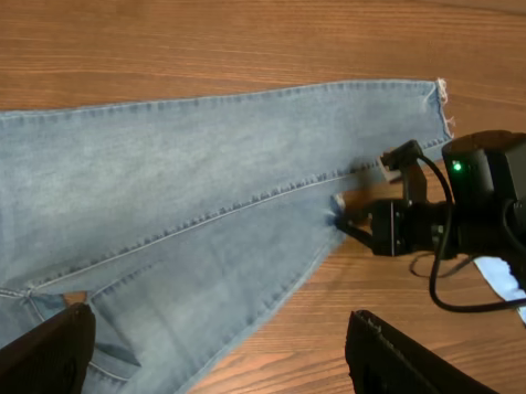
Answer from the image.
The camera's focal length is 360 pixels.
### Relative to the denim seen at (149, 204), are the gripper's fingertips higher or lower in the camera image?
lower

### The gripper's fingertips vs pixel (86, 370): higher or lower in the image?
higher

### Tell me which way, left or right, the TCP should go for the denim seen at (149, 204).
left

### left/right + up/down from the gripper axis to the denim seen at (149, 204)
9.5cm left, 14.3cm down

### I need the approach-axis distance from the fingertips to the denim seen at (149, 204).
about 34.3cm

